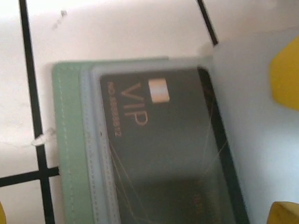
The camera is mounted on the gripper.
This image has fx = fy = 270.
> Say how far the tool tip is from the pale green card holder at [73, 176]. [meters] Answer in JSON.
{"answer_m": 0.032}
> the black credit card at [175, 168] less than 0.053 metres from the end effector fingertips
Answer in JSON.
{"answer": true}
